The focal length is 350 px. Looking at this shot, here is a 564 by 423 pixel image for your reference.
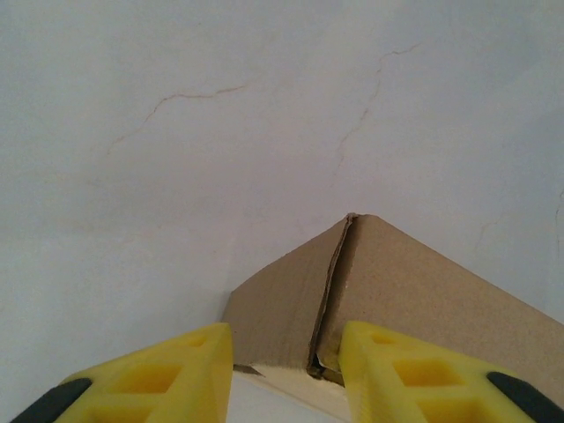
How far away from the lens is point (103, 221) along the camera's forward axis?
0.233m

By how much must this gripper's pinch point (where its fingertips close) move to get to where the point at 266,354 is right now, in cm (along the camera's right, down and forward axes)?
(-0.8, 2.0, 3.8)

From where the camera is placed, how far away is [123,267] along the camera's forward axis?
0.749 ft

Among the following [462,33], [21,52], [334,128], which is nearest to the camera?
[21,52]

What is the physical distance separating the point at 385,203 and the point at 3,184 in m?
0.288

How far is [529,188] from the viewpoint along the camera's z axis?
0.386 metres

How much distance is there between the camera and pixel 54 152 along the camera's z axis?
23.6 centimetres

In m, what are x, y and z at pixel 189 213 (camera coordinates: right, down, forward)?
(-0.068, 0.002, 0.253)

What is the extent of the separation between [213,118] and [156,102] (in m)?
0.046

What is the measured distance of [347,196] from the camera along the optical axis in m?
0.303

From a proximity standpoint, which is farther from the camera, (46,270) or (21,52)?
(21,52)

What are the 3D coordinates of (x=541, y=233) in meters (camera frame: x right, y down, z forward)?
(0.280, 0.024, 0.371)

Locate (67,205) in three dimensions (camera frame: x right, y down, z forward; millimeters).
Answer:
(-143, -3, 228)

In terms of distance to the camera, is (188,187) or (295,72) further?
(295,72)

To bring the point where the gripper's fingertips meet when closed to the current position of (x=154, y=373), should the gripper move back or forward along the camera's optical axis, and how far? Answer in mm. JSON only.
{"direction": "back", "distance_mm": 22}

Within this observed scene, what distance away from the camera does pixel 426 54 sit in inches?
15.71

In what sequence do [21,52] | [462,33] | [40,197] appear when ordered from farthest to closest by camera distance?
[462,33] > [21,52] > [40,197]

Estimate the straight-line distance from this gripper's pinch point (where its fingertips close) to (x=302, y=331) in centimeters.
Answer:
1.9

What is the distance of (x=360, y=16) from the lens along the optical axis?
38.1 centimetres

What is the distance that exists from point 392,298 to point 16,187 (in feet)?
0.784

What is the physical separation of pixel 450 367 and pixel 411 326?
48 millimetres

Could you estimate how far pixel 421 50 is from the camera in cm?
39.8

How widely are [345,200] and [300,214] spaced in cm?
4.6

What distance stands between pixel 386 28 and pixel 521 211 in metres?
0.251

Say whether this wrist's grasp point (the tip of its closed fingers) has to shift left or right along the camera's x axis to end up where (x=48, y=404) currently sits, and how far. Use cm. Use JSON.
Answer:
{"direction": "left", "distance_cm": 4.0}

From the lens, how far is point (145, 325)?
0.728 feet
